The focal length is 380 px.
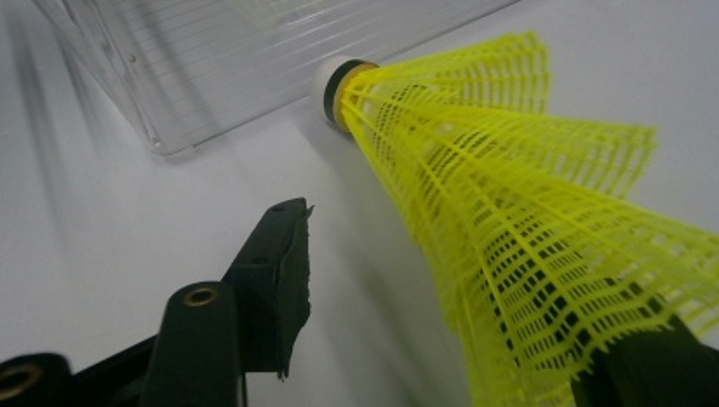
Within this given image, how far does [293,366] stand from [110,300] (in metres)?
0.063

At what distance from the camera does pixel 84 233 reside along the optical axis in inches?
5.18

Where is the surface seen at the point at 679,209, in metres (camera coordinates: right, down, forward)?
(0.111, 0.002, 0.130)

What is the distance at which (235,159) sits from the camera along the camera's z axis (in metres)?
0.147

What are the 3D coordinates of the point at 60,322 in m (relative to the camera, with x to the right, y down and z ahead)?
(-0.092, 0.036, 0.115)

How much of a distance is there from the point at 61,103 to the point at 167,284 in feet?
0.365

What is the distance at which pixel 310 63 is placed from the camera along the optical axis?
0.576 feet

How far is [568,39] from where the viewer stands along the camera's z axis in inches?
7.12

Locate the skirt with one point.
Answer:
(514,209)

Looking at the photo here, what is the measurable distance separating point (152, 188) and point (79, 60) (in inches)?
3.89

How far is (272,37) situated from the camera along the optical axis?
0.615 ft

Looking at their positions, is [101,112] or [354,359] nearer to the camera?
[354,359]

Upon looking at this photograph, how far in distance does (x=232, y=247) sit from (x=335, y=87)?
2.51 inches

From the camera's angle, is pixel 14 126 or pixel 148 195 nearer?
pixel 148 195

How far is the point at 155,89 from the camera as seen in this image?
6.67 inches

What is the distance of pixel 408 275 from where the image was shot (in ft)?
0.393

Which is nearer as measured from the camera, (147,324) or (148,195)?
(147,324)

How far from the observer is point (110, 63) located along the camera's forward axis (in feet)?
0.596
